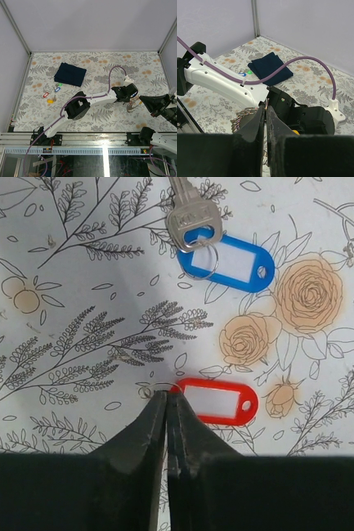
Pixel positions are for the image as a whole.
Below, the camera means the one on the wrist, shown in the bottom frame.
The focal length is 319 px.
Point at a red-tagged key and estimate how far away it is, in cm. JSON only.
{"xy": [216, 402], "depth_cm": 16.4}
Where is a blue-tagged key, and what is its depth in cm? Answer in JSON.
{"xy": [224, 257], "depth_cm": 14.9}
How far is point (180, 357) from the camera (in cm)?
15.6
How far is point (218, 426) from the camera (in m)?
0.168
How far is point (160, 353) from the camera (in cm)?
15.4
